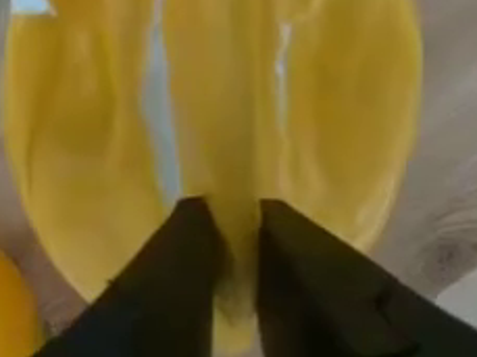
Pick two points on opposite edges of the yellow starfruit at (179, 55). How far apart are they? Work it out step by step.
True span ≈ 7.5 cm
Edges: (6, 35), (420, 83)
Apparent span = √((420 - 6)² + (83 - 35)²) = 417 px
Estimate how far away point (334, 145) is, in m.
0.117
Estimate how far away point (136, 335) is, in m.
0.063
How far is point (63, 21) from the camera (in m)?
0.116
